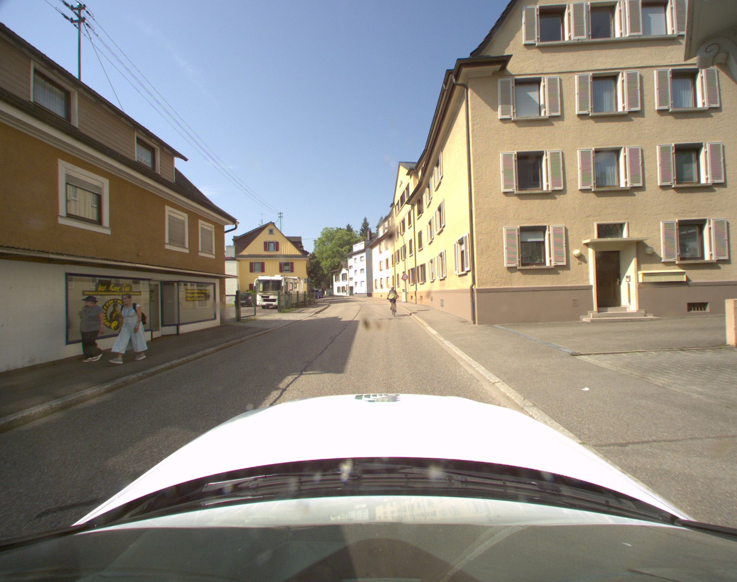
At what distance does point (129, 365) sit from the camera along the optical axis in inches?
251

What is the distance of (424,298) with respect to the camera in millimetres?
22936

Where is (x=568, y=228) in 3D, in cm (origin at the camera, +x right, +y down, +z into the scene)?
(745, -232, 1056)

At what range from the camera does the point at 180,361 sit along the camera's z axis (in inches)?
271

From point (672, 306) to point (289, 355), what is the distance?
44.9 ft

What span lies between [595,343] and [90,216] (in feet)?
44.2

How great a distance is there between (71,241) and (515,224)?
1354cm

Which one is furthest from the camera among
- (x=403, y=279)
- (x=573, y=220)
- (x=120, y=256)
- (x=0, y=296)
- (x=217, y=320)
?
(x=403, y=279)

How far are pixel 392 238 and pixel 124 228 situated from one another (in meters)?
32.3

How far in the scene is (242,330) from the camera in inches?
483

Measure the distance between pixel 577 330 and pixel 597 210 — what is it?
5.09m

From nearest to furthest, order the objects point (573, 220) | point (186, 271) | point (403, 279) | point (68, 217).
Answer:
point (68, 217) → point (186, 271) → point (573, 220) → point (403, 279)

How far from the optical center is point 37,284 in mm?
6081

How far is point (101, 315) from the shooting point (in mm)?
6785

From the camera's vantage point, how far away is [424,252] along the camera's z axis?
22970mm

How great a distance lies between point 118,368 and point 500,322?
1142cm

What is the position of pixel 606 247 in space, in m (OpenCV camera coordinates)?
(8.92, -1.58, 10.56)

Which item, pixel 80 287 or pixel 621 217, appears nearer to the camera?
pixel 80 287

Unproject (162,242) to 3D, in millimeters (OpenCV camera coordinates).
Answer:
(-7511, -1648, 9820)

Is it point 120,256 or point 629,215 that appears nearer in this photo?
point 120,256

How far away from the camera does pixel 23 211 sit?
19.2ft

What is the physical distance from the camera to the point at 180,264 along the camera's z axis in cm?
1075

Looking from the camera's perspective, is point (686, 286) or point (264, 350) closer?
point (264, 350)
